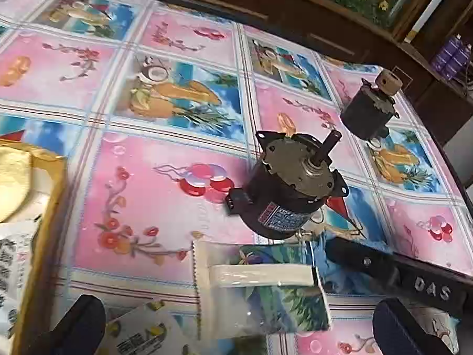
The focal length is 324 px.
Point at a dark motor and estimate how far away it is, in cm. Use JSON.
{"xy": [291, 190], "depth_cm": 20.1}
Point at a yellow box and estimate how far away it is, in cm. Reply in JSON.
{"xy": [44, 247], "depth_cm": 14.0}
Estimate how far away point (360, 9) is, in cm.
106.5
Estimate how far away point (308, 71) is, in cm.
45.6
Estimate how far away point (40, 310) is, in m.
0.151
